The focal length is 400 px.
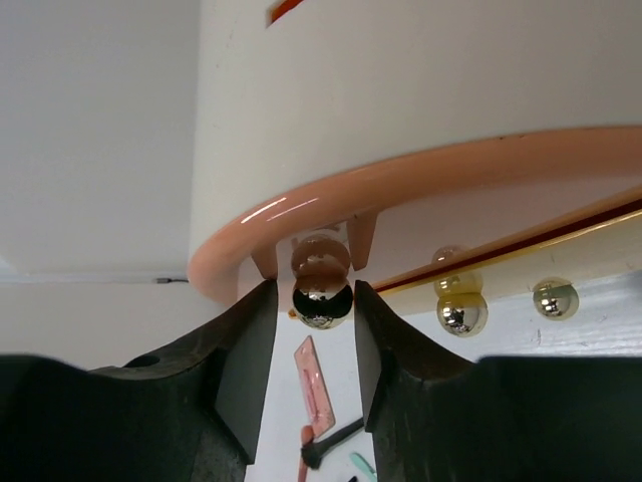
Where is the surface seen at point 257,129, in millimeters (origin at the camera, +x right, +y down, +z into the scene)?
(-19, -28, 100)

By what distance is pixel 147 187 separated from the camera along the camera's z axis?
0.614m

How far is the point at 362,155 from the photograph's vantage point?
81mm

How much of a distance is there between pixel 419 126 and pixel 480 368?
2.05 inches

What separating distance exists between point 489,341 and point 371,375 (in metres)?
0.268

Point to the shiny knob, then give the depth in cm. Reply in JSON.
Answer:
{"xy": [321, 297], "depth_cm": 13.5}

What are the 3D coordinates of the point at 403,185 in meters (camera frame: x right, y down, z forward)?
(0.015, -0.011, 0.081)

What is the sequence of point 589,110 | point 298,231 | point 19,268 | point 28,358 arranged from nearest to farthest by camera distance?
1. point 28,358
2. point 589,110
3. point 298,231
4. point 19,268

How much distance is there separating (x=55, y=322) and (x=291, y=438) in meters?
0.617

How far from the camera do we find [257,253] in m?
0.114

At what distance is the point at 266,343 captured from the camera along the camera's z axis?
0.129 metres

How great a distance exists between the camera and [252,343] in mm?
105

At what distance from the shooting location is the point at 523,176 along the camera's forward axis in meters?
0.076

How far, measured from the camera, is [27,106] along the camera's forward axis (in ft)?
1.364

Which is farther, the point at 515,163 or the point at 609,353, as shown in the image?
the point at 609,353

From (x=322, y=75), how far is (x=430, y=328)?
13.32 inches

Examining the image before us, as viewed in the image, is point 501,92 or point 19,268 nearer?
point 501,92

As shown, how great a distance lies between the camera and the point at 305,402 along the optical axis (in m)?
0.610
